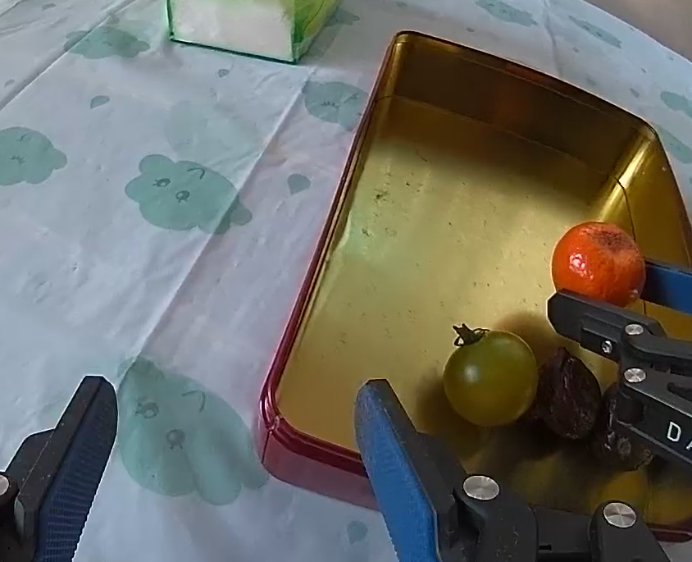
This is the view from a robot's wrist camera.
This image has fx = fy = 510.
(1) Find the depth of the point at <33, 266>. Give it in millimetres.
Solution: 194
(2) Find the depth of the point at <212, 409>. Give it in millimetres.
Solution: 177
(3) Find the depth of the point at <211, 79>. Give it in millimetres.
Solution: 287
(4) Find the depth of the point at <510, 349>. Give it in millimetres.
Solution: 177
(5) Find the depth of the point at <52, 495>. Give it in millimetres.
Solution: 68
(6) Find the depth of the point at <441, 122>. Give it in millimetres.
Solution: 295
